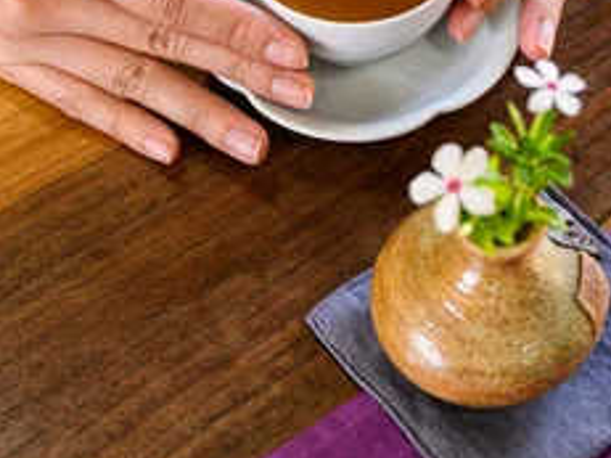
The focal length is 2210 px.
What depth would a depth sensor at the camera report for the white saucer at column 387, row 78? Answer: ~80.0 cm
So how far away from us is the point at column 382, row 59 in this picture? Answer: ~80.3 cm
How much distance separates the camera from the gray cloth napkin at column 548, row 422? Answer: ~73.6 cm
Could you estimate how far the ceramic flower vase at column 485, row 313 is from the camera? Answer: ~69.8 cm
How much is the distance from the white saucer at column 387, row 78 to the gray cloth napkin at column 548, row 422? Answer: ~14.0 cm
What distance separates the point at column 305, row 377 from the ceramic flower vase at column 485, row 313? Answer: ~8.2 cm
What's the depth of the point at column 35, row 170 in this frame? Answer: ~79.5 cm
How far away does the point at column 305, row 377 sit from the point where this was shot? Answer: ~75.0 cm
